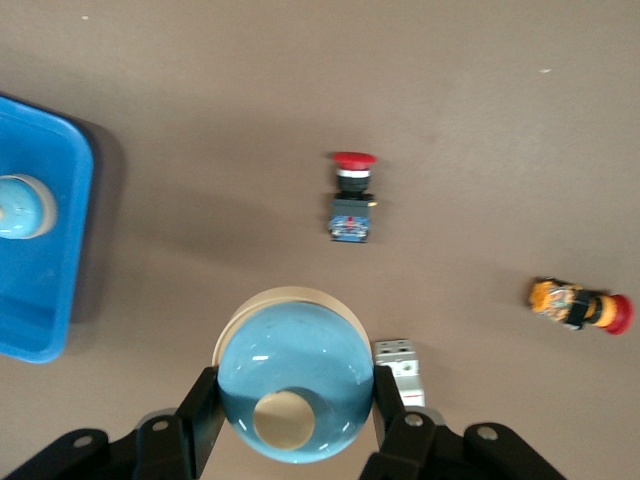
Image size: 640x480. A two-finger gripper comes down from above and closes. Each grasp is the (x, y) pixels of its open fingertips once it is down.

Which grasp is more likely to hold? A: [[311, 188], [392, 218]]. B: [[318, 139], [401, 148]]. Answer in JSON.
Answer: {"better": "A", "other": "slips"}

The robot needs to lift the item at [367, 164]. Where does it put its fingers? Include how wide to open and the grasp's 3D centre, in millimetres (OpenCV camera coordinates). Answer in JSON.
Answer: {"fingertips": [[321, 193], [385, 199]], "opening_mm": 59, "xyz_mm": [29, -42, 359]}

